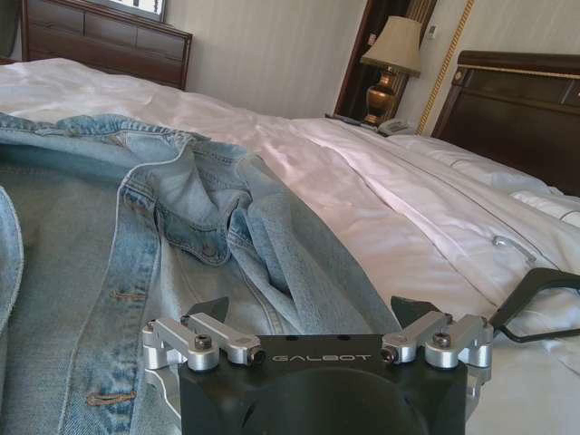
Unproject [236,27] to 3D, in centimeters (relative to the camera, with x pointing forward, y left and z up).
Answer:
(332.7, 51.4, 182.1)

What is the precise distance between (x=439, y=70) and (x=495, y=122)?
71.1cm

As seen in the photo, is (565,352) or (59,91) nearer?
(565,352)

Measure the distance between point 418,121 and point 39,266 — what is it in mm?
2587

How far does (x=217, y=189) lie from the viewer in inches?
20.80

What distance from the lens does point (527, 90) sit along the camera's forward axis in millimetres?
1715

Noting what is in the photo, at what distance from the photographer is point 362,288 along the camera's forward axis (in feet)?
1.289

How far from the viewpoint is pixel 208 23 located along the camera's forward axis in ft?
10.674

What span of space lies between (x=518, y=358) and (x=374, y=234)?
288 mm

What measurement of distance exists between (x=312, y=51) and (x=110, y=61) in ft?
6.187

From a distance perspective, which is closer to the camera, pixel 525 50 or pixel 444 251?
pixel 444 251

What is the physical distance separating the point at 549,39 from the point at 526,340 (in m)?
1.859

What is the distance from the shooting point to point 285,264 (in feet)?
1.085

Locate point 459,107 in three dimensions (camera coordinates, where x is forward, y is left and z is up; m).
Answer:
(2.115, -1.000, 0.682)

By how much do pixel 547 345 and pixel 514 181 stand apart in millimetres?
1238

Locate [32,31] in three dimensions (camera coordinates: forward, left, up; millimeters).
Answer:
(2554, 1870, 1373)

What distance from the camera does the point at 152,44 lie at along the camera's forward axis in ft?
9.141

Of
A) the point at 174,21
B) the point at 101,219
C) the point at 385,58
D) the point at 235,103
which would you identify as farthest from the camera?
the point at 235,103

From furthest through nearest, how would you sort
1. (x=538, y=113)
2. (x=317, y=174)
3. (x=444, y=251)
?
(x=538, y=113), (x=317, y=174), (x=444, y=251)

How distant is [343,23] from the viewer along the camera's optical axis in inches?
139.97

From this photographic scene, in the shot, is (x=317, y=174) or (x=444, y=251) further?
(x=317, y=174)

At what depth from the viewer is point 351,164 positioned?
1.057 m

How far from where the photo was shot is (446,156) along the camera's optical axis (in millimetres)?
1655
